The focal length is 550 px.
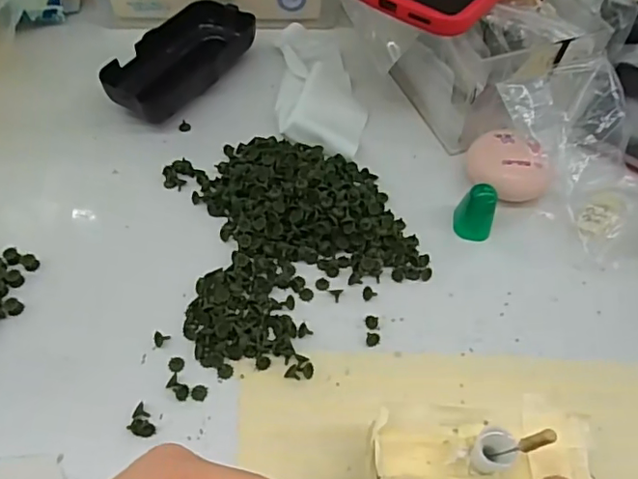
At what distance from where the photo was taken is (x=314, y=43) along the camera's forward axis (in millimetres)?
395

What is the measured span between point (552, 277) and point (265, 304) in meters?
0.15

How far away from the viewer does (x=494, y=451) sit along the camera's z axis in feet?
0.66

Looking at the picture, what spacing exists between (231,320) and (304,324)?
0.04m

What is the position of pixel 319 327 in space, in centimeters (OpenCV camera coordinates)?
(0.0, 4.3, 26.7)

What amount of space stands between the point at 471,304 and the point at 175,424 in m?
0.15

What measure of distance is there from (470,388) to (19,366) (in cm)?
20.8

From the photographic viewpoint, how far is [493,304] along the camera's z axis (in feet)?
0.92

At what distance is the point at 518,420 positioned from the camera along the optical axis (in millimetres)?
213

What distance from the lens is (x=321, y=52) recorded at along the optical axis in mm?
391

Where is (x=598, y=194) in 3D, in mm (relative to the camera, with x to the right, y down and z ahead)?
(163, -26, 319)

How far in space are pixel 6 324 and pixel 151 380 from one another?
0.08 m

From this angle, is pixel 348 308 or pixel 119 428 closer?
pixel 119 428

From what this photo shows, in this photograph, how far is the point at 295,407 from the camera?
245 mm

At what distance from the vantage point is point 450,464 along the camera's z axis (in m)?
0.20

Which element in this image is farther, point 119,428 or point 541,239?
point 541,239

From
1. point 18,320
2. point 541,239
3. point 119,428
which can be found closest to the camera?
point 119,428

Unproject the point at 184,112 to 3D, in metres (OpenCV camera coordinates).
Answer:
(-0.085, -0.080, 0.347)

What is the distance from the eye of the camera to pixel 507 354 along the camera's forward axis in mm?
265

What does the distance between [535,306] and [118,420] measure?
207mm

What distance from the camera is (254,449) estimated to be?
23.3cm

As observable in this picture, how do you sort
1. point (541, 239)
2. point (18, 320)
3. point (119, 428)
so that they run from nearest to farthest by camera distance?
point (119, 428)
point (18, 320)
point (541, 239)
